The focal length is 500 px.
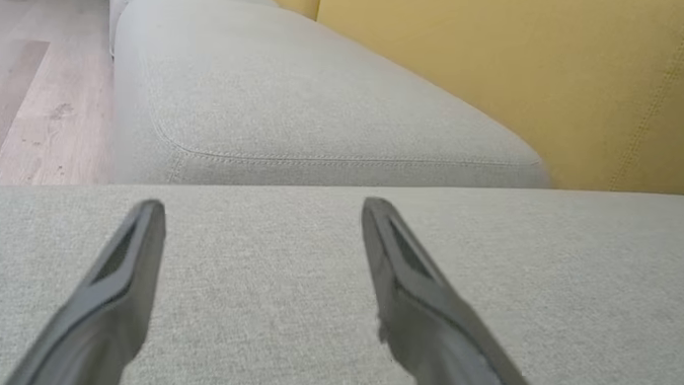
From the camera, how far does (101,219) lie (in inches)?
11.24

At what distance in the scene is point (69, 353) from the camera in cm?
6.3

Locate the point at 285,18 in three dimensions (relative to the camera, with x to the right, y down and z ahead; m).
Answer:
(-0.146, -0.443, 1.242)

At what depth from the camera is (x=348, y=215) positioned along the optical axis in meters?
0.358

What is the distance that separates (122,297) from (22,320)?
16.4 centimetres

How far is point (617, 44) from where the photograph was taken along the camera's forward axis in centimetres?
70.0

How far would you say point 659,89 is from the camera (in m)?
0.673

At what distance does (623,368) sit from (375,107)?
1.511 feet

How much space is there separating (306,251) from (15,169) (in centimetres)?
97.1

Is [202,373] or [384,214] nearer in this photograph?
[384,214]

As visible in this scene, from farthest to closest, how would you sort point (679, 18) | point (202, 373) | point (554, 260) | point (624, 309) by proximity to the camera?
point (679, 18) > point (554, 260) > point (624, 309) > point (202, 373)

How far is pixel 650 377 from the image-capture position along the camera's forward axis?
0.259 meters

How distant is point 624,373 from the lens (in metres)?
0.258

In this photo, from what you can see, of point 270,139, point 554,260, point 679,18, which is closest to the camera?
point 554,260

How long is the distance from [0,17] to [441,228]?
8.425ft

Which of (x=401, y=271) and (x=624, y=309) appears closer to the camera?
(x=401, y=271)

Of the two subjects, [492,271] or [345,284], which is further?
[492,271]

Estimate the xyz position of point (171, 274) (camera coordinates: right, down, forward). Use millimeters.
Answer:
(-88, 42, 247)

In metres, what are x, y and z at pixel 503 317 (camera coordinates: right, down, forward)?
(0.082, 0.065, 0.274)

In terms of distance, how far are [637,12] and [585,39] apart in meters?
0.073

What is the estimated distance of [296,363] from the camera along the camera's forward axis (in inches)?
8.35

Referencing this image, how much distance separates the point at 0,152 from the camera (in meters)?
1.029

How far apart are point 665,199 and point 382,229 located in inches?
23.47
